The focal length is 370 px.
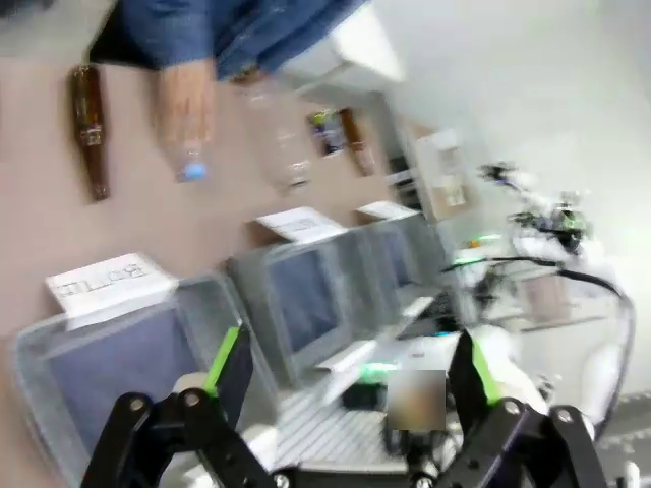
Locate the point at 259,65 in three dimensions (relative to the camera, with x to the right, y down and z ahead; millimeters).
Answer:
(-147, -406, 738)

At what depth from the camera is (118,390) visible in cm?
38.3

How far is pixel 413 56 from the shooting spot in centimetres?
307.8

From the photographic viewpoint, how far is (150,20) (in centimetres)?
45.4

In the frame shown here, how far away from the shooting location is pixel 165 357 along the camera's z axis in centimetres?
45.0

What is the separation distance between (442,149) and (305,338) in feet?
6.602

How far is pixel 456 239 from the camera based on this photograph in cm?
211.2

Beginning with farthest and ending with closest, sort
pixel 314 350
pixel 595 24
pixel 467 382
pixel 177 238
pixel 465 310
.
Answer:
pixel 595 24
pixel 465 310
pixel 314 350
pixel 177 238
pixel 467 382

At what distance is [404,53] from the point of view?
9.904 feet

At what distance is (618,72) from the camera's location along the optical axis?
2.243 m

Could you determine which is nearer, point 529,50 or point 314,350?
point 314,350

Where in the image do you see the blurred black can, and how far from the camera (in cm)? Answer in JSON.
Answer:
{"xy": [328, 132], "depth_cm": 84.3}

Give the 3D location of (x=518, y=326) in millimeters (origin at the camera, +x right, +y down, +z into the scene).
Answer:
(1473, 593, 2532)

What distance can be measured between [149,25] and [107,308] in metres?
0.434

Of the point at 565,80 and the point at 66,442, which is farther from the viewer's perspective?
the point at 565,80

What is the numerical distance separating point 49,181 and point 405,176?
188.8 centimetres

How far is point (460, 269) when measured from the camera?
1.983 metres

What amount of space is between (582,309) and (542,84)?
2067 mm
